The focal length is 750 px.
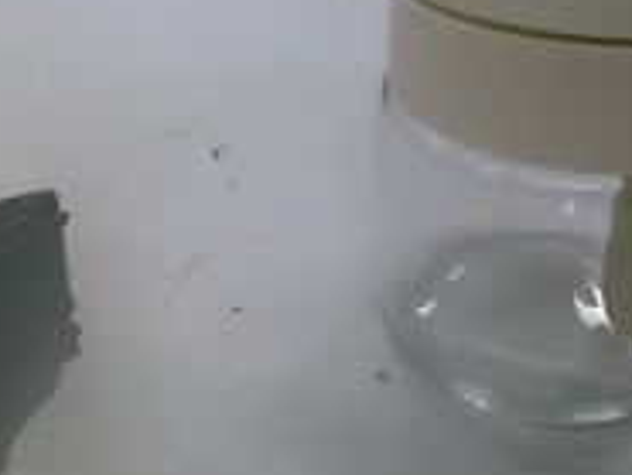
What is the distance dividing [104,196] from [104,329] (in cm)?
6.7

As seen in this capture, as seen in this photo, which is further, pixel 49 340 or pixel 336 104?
pixel 336 104

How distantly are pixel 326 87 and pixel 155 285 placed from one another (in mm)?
139

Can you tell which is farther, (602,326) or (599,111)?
(602,326)

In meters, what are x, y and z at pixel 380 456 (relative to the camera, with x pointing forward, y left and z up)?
(0.167, -0.014, -0.048)

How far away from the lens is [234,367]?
0.19 meters

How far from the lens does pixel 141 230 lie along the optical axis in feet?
0.78

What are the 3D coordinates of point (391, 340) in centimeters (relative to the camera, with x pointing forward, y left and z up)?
(19.6, -2.0, -2.6)

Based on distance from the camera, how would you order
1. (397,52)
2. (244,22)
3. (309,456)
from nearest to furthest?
1. (397,52)
2. (309,456)
3. (244,22)

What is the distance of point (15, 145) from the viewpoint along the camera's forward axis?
287 millimetres

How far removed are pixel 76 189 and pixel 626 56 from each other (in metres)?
0.20

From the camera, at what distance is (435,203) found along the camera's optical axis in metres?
0.15

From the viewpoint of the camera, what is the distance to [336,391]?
0.18 meters

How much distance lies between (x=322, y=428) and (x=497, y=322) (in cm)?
4.7

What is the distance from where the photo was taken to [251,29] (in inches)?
15.00

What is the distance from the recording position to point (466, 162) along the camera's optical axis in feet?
0.46

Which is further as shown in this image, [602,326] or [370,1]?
[370,1]

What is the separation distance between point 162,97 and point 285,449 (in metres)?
0.19

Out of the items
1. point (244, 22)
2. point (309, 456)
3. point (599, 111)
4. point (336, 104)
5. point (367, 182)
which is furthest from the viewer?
point (244, 22)

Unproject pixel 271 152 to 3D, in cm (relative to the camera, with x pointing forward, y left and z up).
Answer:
(27.6, 1.6, 3.2)

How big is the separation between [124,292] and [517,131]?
128 mm

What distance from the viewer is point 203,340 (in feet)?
0.65

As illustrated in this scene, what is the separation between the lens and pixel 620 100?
120 millimetres
